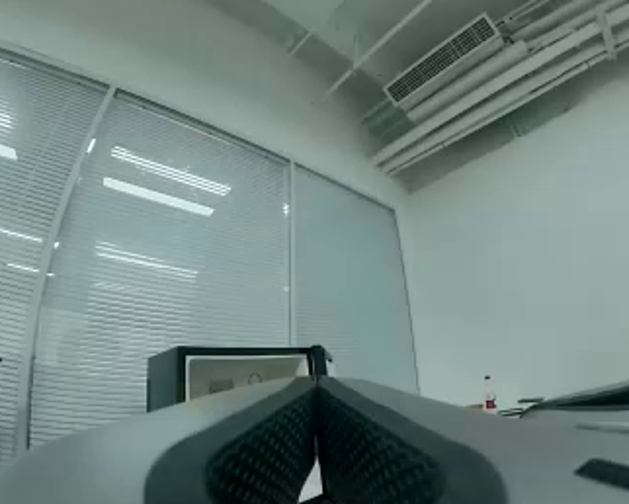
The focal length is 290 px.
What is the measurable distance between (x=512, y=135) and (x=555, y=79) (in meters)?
0.55

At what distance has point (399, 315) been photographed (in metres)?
2.11

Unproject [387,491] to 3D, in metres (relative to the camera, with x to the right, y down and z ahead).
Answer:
(0.020, 0.066, 0.068)

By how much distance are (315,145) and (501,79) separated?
1414 mm

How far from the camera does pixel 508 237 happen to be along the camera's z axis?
6.092 feet

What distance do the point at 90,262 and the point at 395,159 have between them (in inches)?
89.12

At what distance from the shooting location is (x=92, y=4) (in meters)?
1.14

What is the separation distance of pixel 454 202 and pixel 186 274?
2.03m

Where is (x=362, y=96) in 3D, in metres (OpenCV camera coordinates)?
(0.459, -1.465, 2.544)

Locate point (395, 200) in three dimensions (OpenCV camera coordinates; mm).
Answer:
(718, -453, 2523)

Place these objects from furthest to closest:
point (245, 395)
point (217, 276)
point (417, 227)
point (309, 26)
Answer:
point (417, 227) > point (309, 26) > point (217, 276) > point (245, 395)

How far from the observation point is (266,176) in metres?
1.70

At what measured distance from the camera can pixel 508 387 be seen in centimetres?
160.6

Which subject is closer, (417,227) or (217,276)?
(217,276)

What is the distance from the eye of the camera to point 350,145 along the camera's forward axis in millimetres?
2339

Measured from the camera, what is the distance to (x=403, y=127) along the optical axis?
8.121 ft

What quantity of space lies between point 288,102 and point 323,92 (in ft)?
1.67

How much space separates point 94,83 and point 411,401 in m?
1.77

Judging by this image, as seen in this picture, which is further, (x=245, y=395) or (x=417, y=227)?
(x=417, y=227)

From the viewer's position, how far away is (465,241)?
6.841 ft

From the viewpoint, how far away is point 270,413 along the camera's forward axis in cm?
8.4

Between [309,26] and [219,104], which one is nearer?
[219,104]

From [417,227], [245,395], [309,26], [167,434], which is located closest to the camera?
[167,434]
